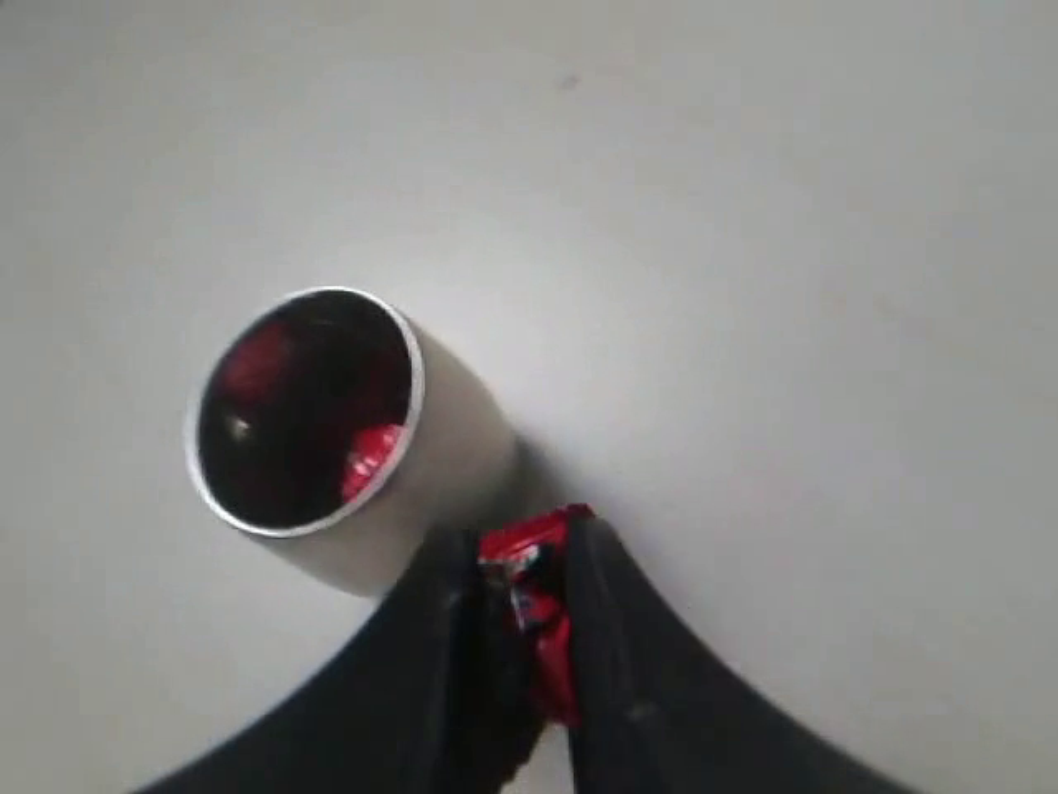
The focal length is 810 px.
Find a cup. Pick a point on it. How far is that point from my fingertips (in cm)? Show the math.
Where the fingertips would meet: pixel (522, 578), depth ≈ 12.0 cm
Cup: pixel (343, 437), depth ≈ 25.1 cm
Ahead = object depth - fingertip depth = 25.1 - 12.0 = 13.1 cm
Right of the fingertips ≈ -5.6 cm
Down from the fingertips ≈ -0.9 cm
Distance = sqrt(ahead^2 + right^2 + down^2) = sqrt(13.1^2 + (-5.6)^2 + (-0.9)^2) = 14.3 cm
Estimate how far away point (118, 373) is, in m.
0.343
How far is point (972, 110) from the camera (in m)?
0.264
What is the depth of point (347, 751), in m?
0.063
